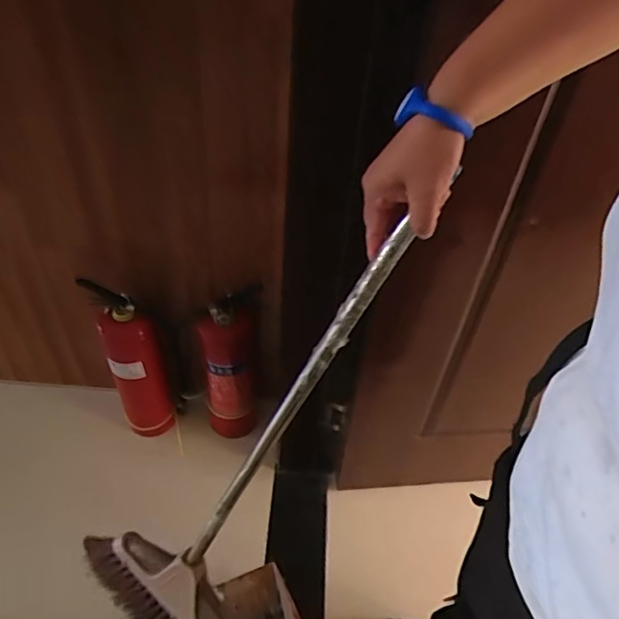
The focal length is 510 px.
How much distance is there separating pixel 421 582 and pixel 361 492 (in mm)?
233

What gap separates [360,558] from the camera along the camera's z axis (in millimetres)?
1187

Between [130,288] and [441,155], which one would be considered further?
[130,288]

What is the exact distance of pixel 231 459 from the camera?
141.5 centimetres

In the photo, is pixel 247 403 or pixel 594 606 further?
pixel 247 403

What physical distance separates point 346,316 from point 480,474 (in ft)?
3.021

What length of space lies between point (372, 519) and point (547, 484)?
0.981 metres

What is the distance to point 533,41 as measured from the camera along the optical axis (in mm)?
380

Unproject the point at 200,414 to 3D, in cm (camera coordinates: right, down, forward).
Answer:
(-29.3, 28.0, 137.3)

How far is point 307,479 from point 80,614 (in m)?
0.671

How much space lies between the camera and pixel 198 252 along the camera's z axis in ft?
4.638

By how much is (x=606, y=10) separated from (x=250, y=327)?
0.881m

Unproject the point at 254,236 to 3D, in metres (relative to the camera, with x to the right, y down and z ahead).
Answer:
(-0.156, -0.208, 1.455)

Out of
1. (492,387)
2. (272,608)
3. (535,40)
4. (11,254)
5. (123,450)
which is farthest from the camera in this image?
(123,450)

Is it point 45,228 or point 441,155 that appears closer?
point 441,155

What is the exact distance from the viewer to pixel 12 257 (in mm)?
1218

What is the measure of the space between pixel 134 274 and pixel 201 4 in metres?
0.973

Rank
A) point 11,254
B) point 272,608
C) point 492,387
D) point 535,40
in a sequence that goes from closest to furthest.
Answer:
point 535,40, point 492,387, point 272,608, point 11,254

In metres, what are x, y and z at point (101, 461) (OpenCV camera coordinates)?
(-0.545, 0.398, 1.343)

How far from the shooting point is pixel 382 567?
1.175 meters

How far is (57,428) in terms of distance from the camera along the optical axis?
1304 millimetres

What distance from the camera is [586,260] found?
2.577ft

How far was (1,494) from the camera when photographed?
1262 millimetres
